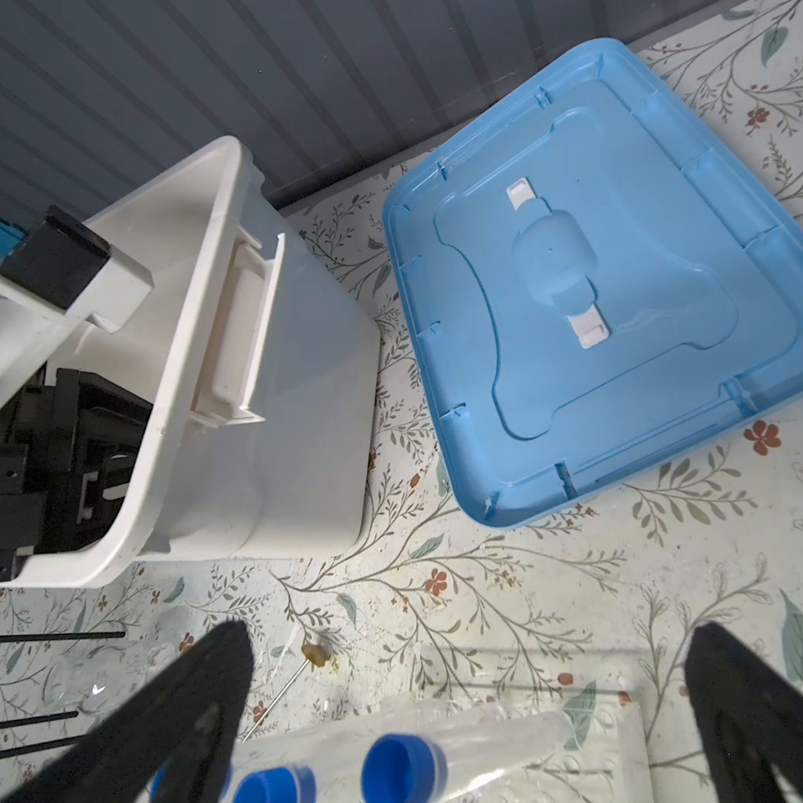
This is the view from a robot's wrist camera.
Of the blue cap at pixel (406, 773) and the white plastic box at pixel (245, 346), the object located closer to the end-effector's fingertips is the blue cap.
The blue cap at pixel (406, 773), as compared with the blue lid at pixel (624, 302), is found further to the left in the image.
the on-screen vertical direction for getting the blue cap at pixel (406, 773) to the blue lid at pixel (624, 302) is up
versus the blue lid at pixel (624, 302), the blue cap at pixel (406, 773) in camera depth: closer
